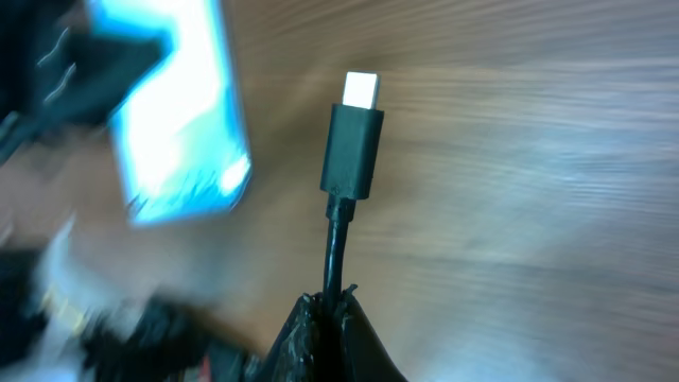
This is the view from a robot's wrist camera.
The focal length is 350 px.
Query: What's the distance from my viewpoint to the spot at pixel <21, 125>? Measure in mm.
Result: 209 mm
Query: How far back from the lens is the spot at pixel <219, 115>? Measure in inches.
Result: 7.6 in
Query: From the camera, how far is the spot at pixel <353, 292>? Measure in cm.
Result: 37.8 cm
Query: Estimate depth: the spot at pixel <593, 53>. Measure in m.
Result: 0.272 m
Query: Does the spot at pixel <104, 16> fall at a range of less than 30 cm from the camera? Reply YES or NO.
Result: YES
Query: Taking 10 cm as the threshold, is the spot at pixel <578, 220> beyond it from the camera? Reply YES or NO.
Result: YES
